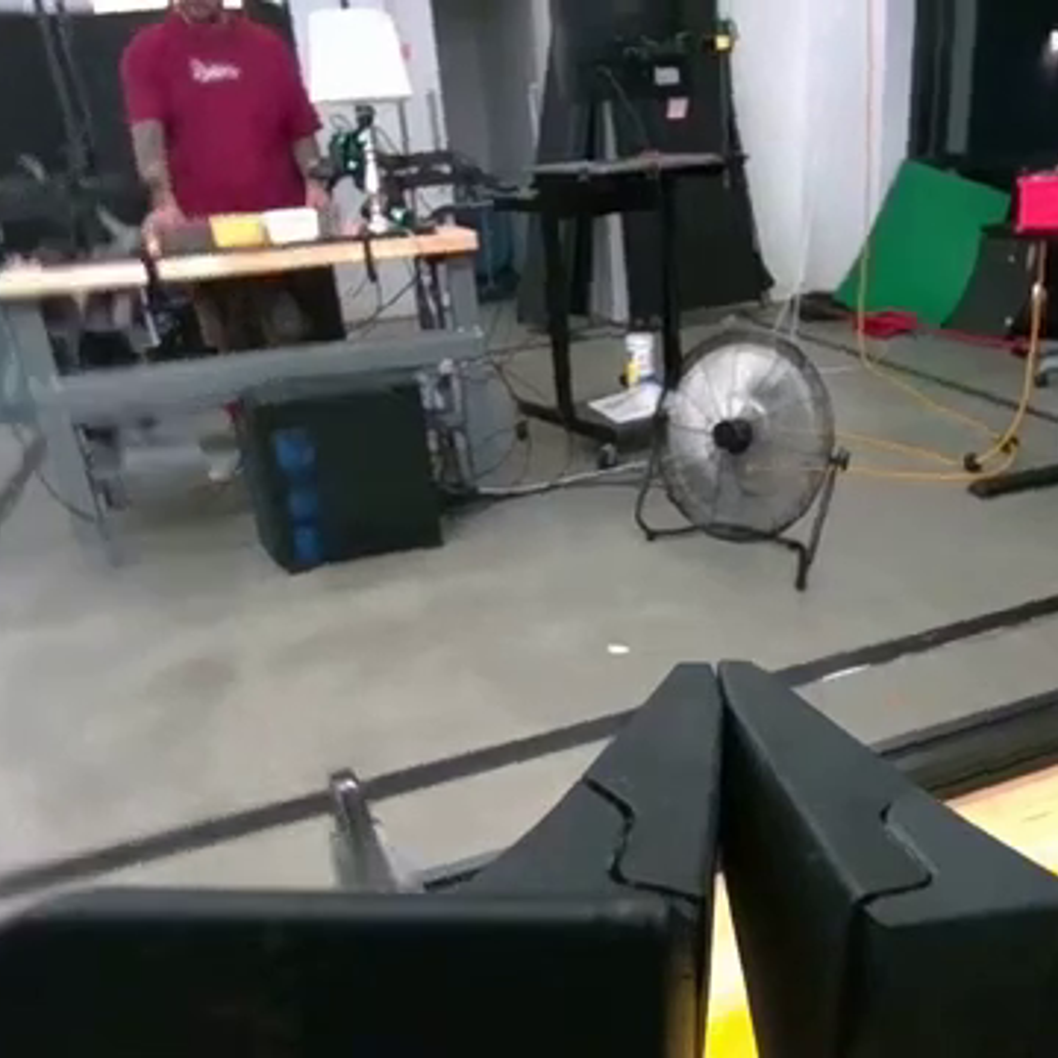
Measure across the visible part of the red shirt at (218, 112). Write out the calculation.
Actual size ~ 46.6 cm
Edges: (129, 121), (310, 103)
Size in pixels = sqrt((310 - 129)**2 + (121 - 103)**2) = 182 px
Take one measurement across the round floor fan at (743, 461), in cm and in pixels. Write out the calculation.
Actual size ~ 51.8 cm
Edges: (719, 537), (784, 339)
Size in pixels = sqrt((784 - 719)**2 + (537 - 339)**2) = 208 px
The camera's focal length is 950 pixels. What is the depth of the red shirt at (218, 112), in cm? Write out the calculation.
Distance = focal length * actual size / size in pixels = 950 * 46.6 / 182 = 243.2 cm
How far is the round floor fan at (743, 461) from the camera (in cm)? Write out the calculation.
Distance = focal length * actual size / size in pixels = 950 * 51.8 / 208 = 236.6 cm
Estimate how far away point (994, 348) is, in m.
4.198
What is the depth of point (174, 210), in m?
2.524
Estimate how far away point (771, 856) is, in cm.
7.7
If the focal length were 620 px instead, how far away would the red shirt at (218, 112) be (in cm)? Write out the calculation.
Distance = focal length * actual size / size in pixels = 620 * 46.6 / 182 = 158.7 cm
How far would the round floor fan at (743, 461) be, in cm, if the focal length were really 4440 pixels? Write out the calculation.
Distance = focal length * actual size / size in pixels = 4440 * 51.8 / 208 = 1105.7 cm
